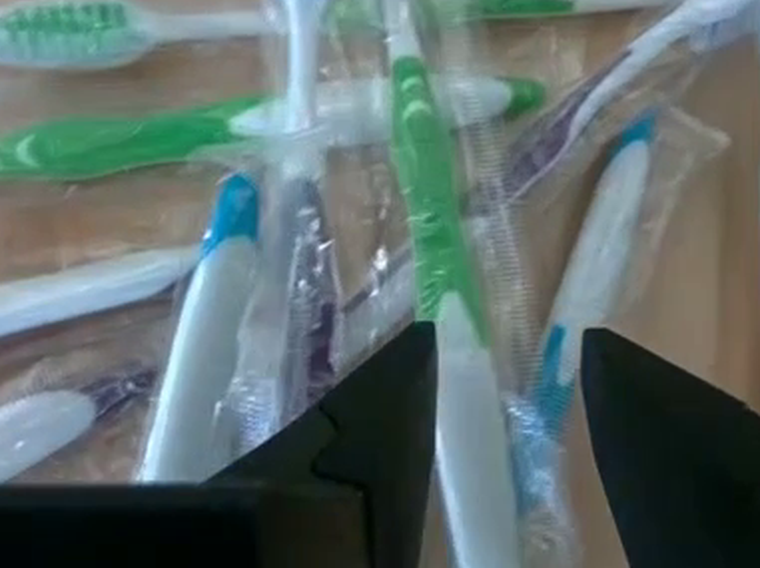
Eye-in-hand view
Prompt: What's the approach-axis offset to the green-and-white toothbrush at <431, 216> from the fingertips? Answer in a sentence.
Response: Along where the gripper points, the separation between its tips and the green-and-white toothbrush at <431, 216> is 3.0 cm.

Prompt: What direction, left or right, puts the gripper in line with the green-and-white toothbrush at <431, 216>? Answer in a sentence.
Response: For alignment with the green-and-white toothbrush at <431, 216>, the direction of travel is left.

